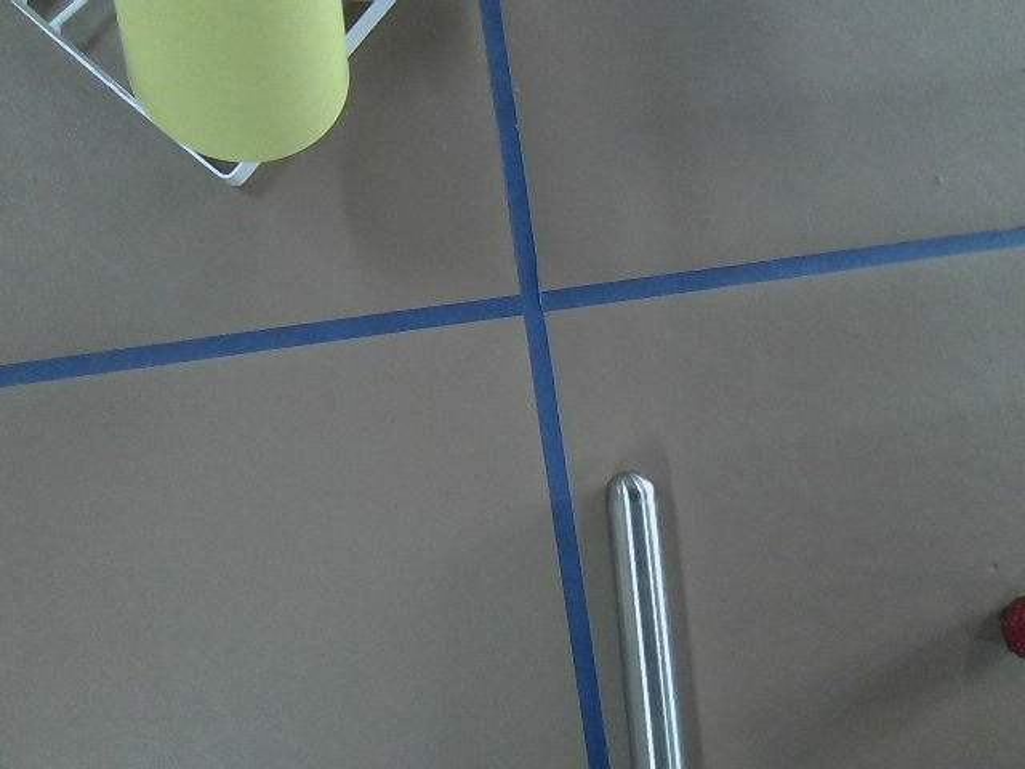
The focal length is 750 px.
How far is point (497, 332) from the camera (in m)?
0.35
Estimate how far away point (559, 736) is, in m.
0.35
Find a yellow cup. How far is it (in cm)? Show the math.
Position in the image: (244, 79)
Endpoints: (130, 80), (348, 80)
Apparent size = 348 - 130 = 218 px
Actual size: about 7.0 cm
Distance from the camera = focal length * actual size / apparent size = 750 * 7.0 / 218 = 24.1 cm
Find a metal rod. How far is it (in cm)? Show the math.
Position in the image: (646, 633)
Endpoints: (620, 624), (668, 619)
Apparent size = sqrt((668 - 620)^2 + (624 - 619)^2) = 48 px
Actual size: about 2.2 cm
Distance from the camera = focal length * actual size / apparent size = 750 * 2.2 / 48 = 34.4 cm
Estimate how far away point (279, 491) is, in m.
0.34
